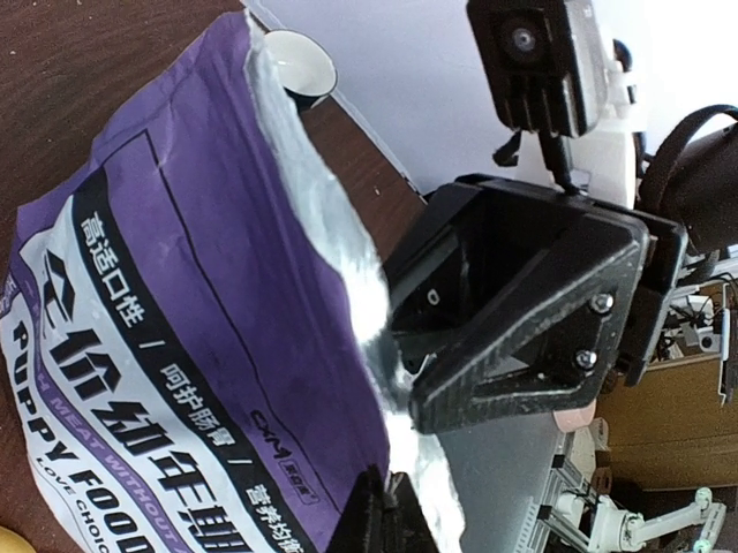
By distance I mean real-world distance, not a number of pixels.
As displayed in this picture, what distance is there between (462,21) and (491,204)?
0.44 metres

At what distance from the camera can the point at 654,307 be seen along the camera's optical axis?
10.8 centimetres

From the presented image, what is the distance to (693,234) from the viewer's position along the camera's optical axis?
0.14m

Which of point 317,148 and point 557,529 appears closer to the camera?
point 317,148

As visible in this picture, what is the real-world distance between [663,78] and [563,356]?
1.611 ft

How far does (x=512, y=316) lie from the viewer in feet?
0.30

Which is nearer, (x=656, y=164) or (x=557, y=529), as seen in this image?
(x=656, y=164)

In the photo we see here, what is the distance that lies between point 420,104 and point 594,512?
0.97m

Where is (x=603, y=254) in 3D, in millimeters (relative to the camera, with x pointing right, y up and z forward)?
(61, 9, 93)

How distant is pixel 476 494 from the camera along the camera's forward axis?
51.7 cm

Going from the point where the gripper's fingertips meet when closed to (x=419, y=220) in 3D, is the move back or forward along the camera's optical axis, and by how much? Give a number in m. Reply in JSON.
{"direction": "forward", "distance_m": 0.042}

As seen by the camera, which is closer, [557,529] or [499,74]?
[499,74]

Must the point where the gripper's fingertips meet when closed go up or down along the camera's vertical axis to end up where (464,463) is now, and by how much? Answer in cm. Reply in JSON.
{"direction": "down", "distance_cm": 20.1}

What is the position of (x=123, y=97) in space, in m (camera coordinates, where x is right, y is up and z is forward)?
(-0.274, 0.205, 0.321)

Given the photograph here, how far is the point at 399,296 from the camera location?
0.12 meters

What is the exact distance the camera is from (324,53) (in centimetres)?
44.4

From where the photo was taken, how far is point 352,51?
0.52 m

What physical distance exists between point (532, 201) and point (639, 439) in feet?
9.43

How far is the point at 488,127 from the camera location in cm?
52.5

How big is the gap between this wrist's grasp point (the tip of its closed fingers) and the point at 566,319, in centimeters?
7.5

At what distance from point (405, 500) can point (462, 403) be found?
27 millimetres

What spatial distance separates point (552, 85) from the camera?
9.5 cm

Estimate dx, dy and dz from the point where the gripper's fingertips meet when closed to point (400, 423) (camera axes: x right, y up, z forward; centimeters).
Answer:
(0.4, 2.0, -0.3)

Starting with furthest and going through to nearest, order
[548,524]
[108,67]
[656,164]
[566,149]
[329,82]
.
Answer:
1. [548,524]
2. [329,82]
3. [108,67]
4. [656,164]
5. [566,149]

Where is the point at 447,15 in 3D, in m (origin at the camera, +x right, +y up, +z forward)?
(0.093, 0.365, 0.427)

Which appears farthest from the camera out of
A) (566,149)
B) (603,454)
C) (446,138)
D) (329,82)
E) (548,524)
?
(603,454)
